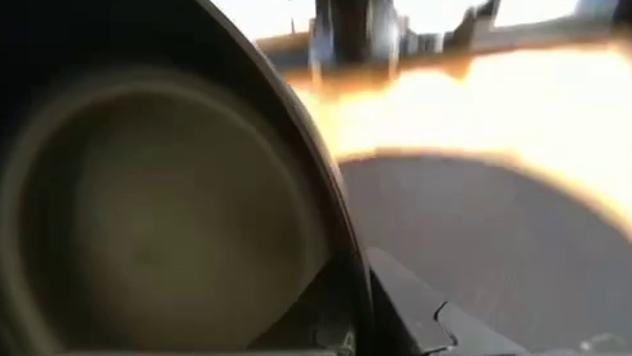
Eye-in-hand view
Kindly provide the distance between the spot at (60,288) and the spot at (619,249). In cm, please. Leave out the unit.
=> 36.3
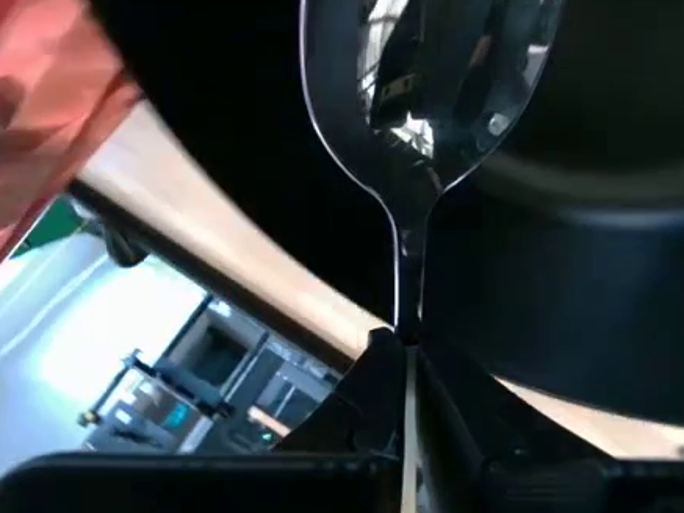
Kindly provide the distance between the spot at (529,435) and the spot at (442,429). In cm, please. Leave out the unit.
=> 2.0
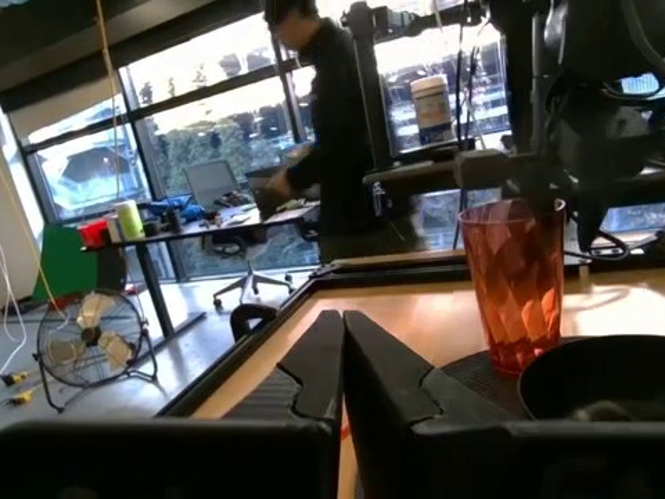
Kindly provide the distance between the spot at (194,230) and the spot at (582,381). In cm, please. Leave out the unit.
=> 225.5
